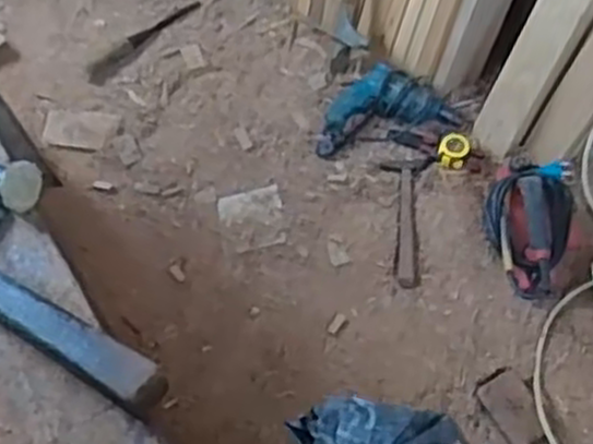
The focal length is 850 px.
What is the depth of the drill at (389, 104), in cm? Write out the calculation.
Endpoints: (316, 146), (464, 118)
Actual size: about 29.6 cm
Apparent size = sqrt((464 - 316)^2 + (146 - 118)^2) = 151 px
Distance from the camera = focal length * actual size / apparent size = 850 * 29.6 / 151 = 166.6 cm
